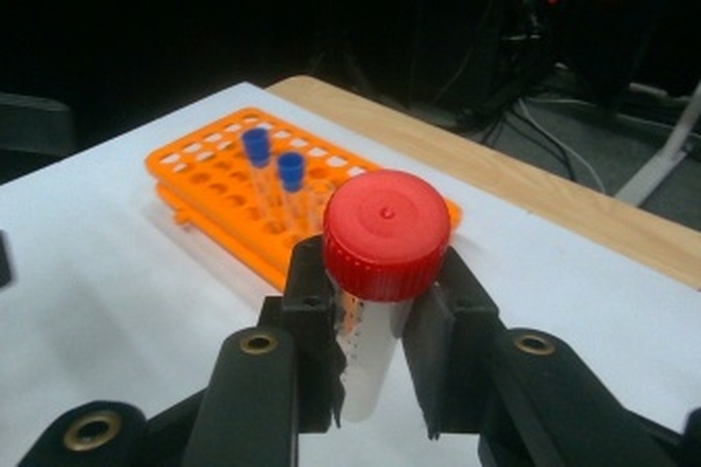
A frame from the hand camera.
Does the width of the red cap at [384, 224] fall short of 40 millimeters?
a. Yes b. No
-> a
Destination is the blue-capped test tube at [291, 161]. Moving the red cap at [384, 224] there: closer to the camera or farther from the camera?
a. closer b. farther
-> b
